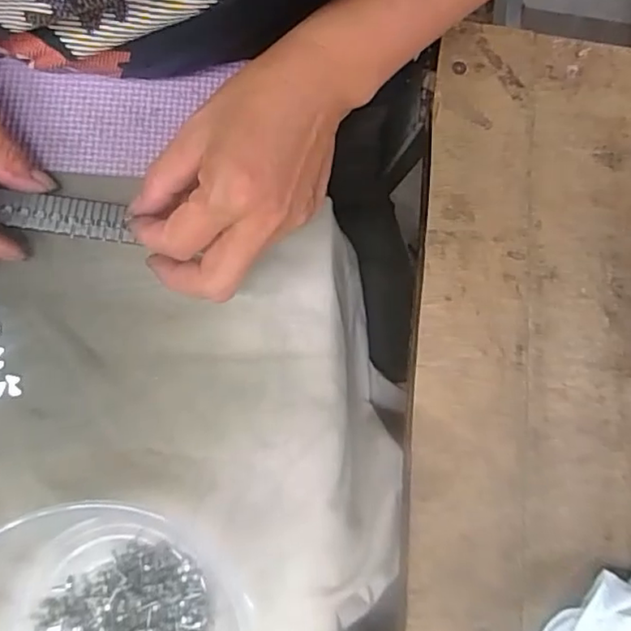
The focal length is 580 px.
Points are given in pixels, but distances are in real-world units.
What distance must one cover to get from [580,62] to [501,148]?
0.071 metres

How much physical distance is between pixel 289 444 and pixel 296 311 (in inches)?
2.60

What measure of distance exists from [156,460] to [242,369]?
59 millimetres

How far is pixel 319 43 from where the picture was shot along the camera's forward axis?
9.56 inches

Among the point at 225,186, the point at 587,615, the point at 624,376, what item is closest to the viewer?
the point at 225,186

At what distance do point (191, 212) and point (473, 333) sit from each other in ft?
0.479

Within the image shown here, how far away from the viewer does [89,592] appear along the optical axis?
0.295 meters

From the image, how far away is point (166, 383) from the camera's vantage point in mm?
296

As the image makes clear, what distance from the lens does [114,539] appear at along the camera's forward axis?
298 mm

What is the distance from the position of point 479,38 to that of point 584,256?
129mm

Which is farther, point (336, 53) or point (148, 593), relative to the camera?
point (148, 593)

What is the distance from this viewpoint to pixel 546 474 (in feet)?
0.940

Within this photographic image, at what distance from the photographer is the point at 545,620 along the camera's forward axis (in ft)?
0.922

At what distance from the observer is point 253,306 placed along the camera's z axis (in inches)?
11.93

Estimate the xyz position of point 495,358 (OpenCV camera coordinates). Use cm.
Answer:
(8.7, 1.8, 28.6)

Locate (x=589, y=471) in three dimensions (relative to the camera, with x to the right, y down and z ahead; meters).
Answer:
(0.129, 0.070, 0.290)

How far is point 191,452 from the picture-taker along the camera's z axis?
0.299 meters

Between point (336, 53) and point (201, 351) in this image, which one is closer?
point (336, 53)

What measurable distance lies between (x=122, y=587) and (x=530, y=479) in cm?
19.7

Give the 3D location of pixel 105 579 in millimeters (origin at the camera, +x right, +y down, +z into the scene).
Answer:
(-99, 119, 296)

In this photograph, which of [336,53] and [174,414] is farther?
[174,414]

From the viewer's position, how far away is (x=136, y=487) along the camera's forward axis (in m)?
0.296

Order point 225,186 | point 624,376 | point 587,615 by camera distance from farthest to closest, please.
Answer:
point 624,376, point 587,615, point 225,186
